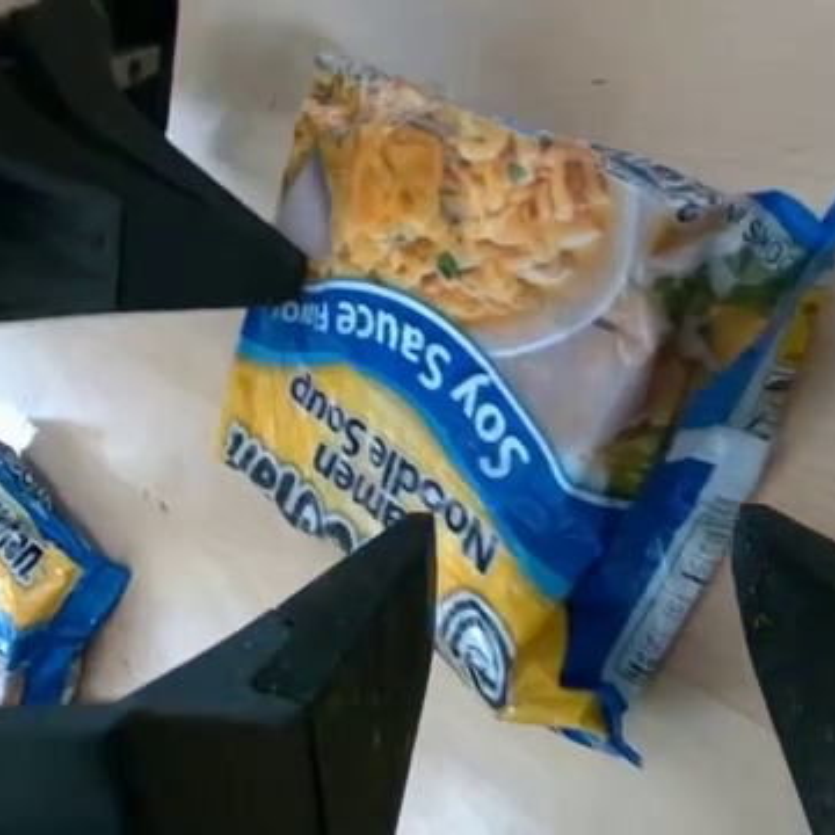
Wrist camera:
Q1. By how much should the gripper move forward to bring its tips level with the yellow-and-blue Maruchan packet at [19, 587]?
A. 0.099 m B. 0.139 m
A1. B. 0.139 m

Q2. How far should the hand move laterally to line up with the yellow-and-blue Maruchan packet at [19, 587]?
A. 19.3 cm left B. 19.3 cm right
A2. A. 19.3 cm left

